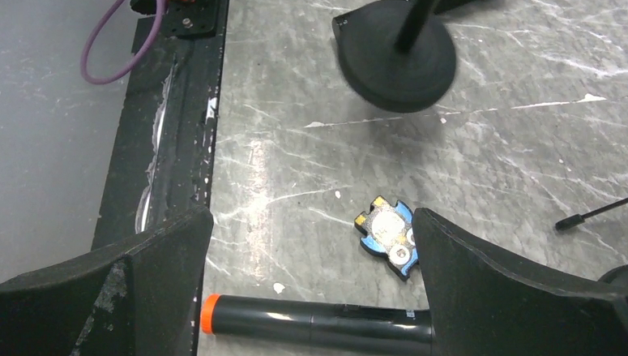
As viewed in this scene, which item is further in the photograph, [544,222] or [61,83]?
[61,83]

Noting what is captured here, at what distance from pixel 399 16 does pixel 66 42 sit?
0.465 meters

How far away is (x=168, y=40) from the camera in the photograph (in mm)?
474

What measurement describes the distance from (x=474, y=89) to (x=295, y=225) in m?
0.253

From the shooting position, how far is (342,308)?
0.288m

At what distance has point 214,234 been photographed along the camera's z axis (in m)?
0.355

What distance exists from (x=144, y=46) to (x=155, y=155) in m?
0.130

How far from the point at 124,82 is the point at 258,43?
17.9cm

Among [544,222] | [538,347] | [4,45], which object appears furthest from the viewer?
[4,45]

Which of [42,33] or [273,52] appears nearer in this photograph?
[273,52]

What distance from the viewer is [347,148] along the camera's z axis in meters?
0.379

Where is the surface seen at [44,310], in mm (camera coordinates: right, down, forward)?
(-49, 24, 64)

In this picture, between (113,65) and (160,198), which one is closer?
(160,198)

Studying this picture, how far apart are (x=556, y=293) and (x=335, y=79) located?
0.386 m

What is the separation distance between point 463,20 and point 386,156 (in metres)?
0.220

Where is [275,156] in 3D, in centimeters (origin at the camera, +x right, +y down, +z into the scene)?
(-4.1, -2.4, 38.6)

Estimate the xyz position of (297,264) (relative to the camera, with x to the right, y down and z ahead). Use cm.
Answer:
(-1.5, 8.2, 33.4)

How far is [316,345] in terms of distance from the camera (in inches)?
11.04

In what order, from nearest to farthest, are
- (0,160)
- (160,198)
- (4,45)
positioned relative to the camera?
1. (160,198)
2. (0,160)
3. (4,45)

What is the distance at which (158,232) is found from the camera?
0.112 metres

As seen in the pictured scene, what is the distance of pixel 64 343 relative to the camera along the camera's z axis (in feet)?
0.229

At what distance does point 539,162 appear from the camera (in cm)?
34.8

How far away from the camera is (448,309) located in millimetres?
107
